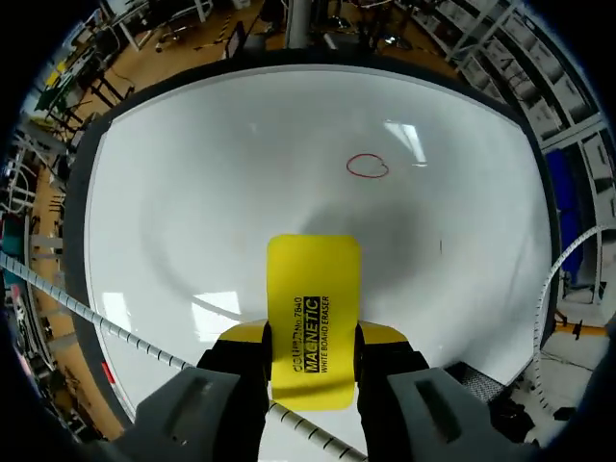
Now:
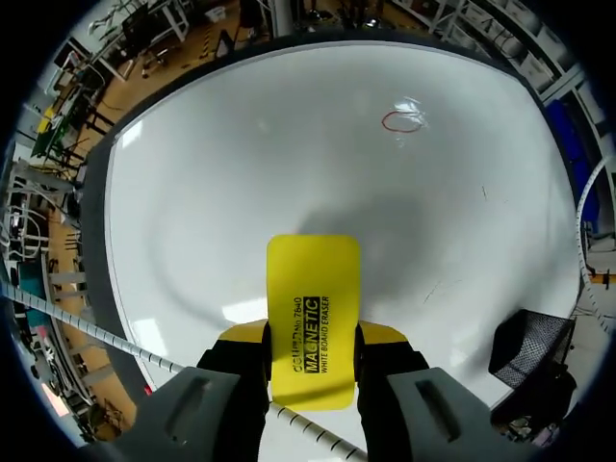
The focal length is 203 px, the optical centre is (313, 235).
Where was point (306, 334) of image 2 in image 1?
moved
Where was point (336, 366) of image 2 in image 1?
moved
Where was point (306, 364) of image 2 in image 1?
moved
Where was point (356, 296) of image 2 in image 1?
moved
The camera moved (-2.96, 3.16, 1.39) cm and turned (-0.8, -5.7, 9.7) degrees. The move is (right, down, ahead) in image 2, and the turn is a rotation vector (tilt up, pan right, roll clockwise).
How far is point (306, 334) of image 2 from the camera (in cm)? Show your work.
In image 1: it moved, so can't triangulate
Depth by eye ~ 8.9 cm
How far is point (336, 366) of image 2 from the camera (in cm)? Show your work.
In image 1: it moved, so can't triangulate
Depth by eye ~ 8.7 cm
